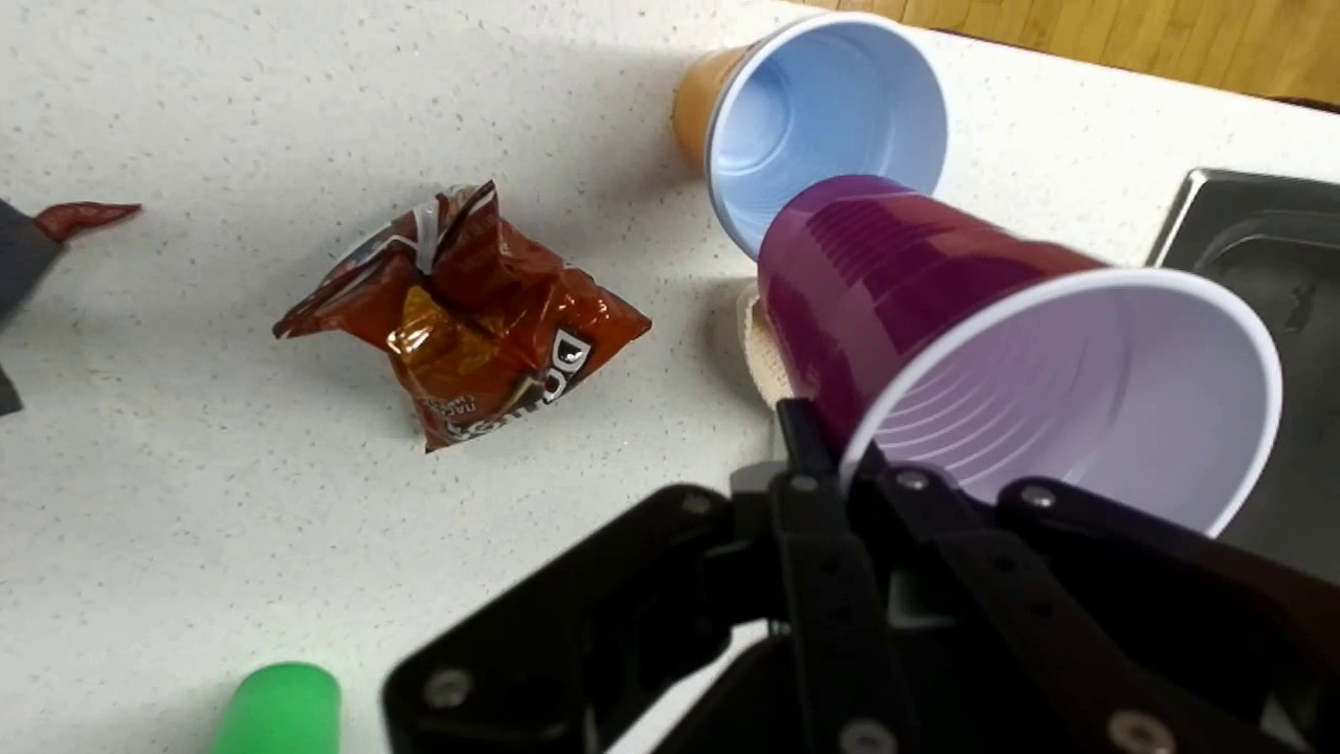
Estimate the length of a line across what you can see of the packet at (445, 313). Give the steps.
True size: about 10.5 cm
Edges: (363, 242), (549, 403)
Size in the image = sqrt((549 - 363)^2 + (403 - 242)^2) = 246 px
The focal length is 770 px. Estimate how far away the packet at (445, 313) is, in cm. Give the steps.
Distance from the camera = focal length * true size / size in the image = 770 * 10.5 / 246 = 32.9 cm
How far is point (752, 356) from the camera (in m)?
0.401
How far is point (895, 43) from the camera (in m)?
0.256
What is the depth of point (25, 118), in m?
0.312
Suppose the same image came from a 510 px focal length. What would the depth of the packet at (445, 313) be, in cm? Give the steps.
Distance from the camera = focal length * true size / size in the image = 510 * 10.5 / 246 = 21.8 cm
